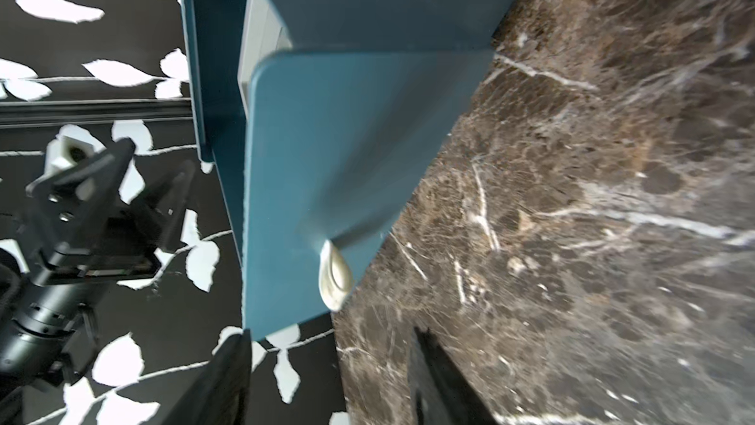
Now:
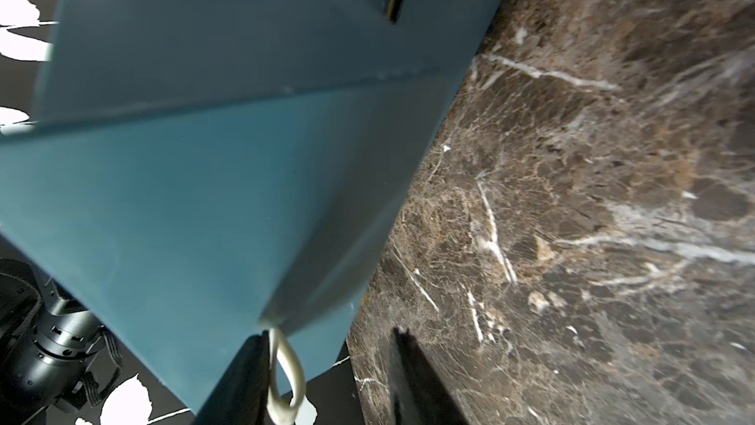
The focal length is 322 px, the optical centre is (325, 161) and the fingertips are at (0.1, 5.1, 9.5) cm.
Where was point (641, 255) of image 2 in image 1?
[601, 223]
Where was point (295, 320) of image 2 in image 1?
[343, 238]
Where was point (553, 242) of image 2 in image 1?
[533, 215]
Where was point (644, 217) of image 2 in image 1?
[606, 192]
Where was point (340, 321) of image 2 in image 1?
[367, 252]
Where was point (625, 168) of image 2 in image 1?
[596, 153]
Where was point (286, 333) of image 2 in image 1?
[338, 247]
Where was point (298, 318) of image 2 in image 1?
[345, 238]
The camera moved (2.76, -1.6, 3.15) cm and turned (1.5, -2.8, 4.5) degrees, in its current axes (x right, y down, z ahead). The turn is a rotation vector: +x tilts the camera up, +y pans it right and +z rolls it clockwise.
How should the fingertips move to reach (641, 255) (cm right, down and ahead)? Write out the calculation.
Match in image 1: (601, 223)
Lens distortion: small
Without the rotation = (601, 223) rotated by (-1.5, 2.8, -4.5) degrees = (636, 211)
Disparity in y = 211 - 255 = -44 px
Pixels from centre = 211 - 161 = 50 px
Depth = (focal length * move down - pixels from centre * move ahead) / disparity = (322 * (-1.6) - 50 * 3.15) / (-44) = (-515.2 - 157.5) / (-44) = -672.7 / (-44) = 15.3 cm
Right of the camera: about 15.1 cm
Down from the camera: about 4.2 cm
From the fingertips = (right, down, depth) - fingertips = (15.1, 4.2, 15.3) - (0.1, 5.1, 9.5) = (15.0, -0.9, 5.8) cm
Between the fingers? no
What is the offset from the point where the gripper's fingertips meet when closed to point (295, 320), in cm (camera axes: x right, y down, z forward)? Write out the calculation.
Match in image 1: (343, 238)
Lens distortion: small
Without the rotation = (343, 238) rotated by (-1.5, 2.8, -4.5) degrees = (365, 245)
Disparity in y = 245 - 320 = -75 px
Pixels from centre = 245 - 161 = 84 px
Depth = (focal length * move down - pixels from centre * move ahead) / disparity = (322 * (-1.6) - 84 * 3.15) / (-75) = (-515.2 - 264.6) / (-75) = -779.8 / (-75) = 10.4 cm
Right of the camera: about -1.0 cm
Down from the camera: about 4.8 cm
From the fingertips = (right, down, depth) - fingertips = (-1.0, 4.8, 10.4) - (0.1, 5.1, 9.5) = (-1.1, -0.3, 0.9) cm
Between the fingers? maybe
